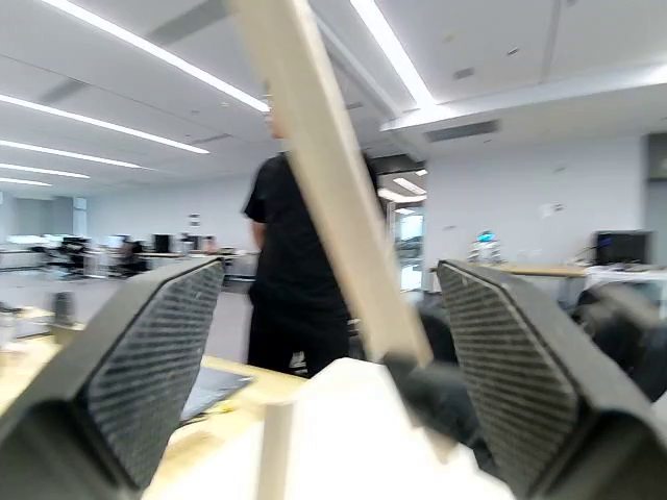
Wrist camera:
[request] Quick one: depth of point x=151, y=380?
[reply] 0.066 metres
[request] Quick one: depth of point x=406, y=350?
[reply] 0.153 metres
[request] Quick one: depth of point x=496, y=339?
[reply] 0.066 metres
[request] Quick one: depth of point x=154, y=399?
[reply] 0.067 metres
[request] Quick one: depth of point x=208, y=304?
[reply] 0.087 metres
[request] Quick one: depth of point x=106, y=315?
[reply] 0.062 metres
